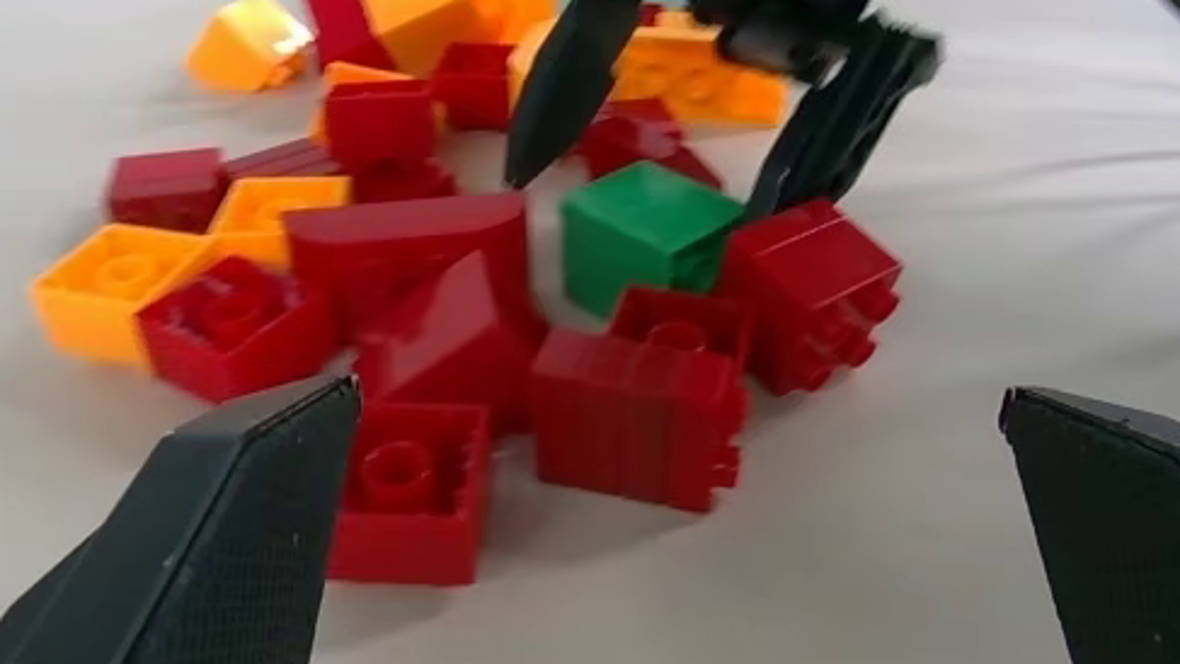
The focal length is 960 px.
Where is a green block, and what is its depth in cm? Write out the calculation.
Position in the image: (645, 224)
Endpoints: (564, 252), (739, 212)
Size in the image = √((739 - 564)² + (252 - 212)²) = 180 px
True size ≈ 4.7 cm
Depth = focal length × true size / size in the image = 960 × 4.7 / 180 = 25.1 cm
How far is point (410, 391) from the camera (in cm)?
19.8
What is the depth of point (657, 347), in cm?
19.7
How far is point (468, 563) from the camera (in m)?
0.175
